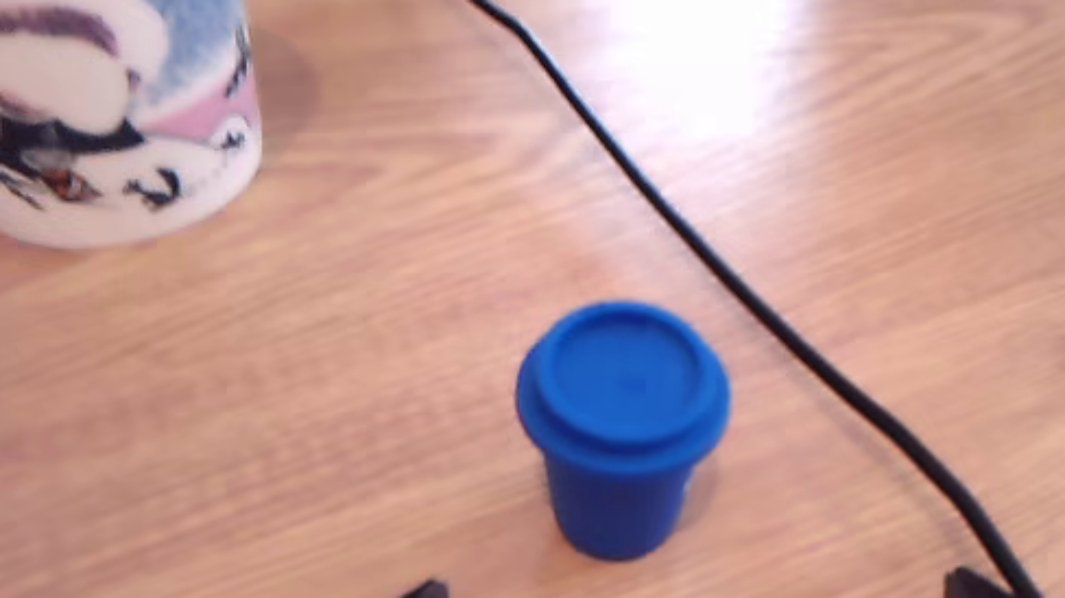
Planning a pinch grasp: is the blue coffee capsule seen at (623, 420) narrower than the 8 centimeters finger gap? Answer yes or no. Yes.
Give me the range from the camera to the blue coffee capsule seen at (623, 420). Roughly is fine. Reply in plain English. The z-distance from the camera to the blue coffee capsule seen at (623, 420) is 16 centimeters.
